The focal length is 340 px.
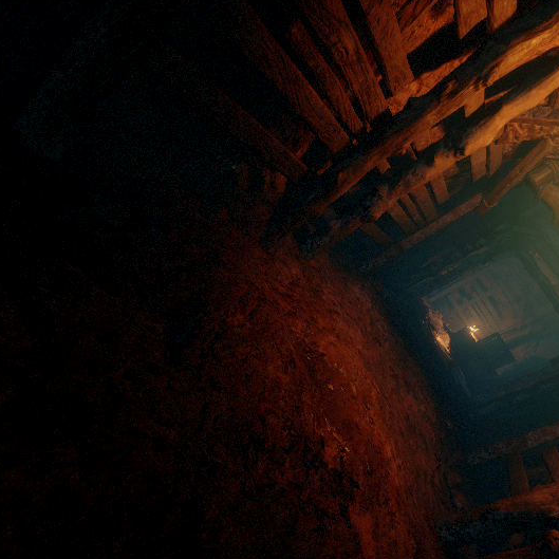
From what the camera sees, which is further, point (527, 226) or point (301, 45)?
point (527, 226)

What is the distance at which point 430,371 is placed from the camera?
8.14 meters

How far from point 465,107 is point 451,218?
3016mm

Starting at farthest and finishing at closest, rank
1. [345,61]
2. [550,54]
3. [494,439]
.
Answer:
[494,439] → [550,54] → [345,61]

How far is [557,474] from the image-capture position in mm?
4172

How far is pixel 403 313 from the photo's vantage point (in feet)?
30.4

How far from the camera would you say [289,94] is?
115 inches

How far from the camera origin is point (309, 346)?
3.86 metres

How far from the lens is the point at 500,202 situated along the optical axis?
9114mm

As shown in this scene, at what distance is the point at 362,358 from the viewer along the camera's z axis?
17.0ft

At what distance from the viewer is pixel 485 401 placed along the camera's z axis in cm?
1276

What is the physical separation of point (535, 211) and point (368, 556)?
9.64m

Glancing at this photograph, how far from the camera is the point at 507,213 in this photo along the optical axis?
377 inches

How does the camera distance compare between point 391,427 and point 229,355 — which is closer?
point 229,355

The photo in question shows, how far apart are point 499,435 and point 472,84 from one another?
23.4 ft

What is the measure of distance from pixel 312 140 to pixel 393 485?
384 cm

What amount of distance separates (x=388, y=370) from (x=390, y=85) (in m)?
4.37

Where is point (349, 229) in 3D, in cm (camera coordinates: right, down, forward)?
(105, -73, 502)

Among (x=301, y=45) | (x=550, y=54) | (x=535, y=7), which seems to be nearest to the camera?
(x=301, y=45)

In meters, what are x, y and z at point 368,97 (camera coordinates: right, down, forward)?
(0.87, -1.75, 3.30)

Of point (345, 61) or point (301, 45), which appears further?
point (345, 61)

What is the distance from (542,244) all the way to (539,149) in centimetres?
717

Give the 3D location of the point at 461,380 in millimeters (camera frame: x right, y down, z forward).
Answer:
(6201, 3467, 11020)
